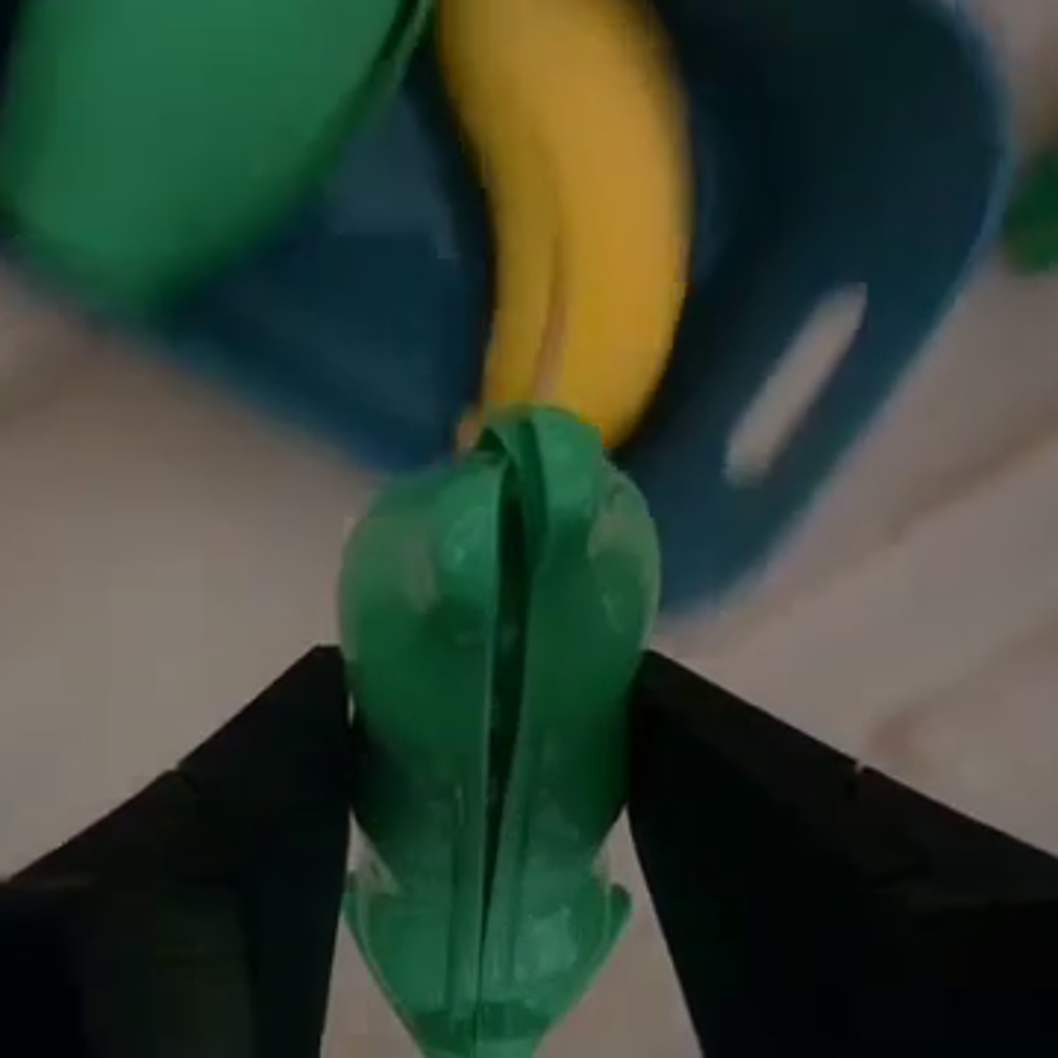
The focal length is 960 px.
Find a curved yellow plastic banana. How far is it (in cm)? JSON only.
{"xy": [556, 63], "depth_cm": 15.3}
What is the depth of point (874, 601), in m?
0.24
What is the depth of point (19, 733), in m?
0.21
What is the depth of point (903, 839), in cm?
6.3
